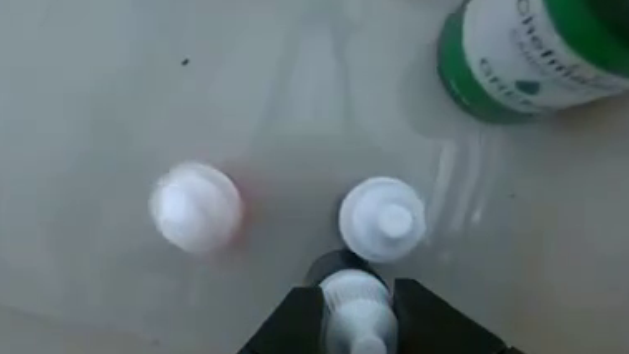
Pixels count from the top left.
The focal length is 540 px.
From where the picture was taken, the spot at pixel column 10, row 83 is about 14 cm away.
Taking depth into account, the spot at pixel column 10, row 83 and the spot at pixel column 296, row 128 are 7 cm apart.
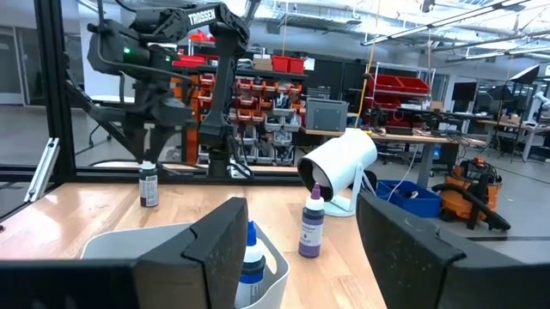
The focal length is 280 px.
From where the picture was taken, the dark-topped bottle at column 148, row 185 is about 55 cm away.
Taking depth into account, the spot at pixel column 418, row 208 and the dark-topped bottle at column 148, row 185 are 259 cm apart.
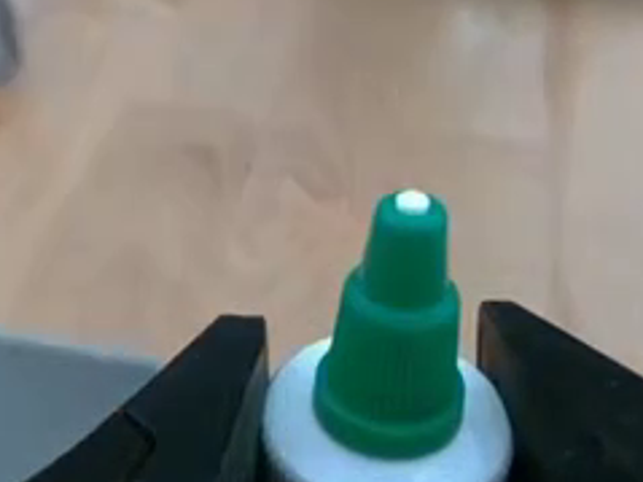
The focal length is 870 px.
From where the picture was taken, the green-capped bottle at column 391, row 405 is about 8 cm away.
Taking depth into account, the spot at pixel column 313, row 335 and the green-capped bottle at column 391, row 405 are 14 cm apart.
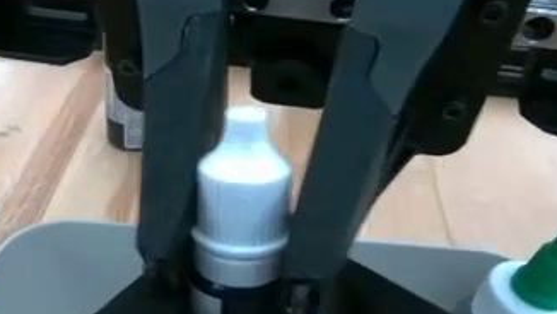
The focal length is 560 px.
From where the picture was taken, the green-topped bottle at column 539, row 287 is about 16 cm away.
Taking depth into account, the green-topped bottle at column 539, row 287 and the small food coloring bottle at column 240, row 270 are 11 cm apart.
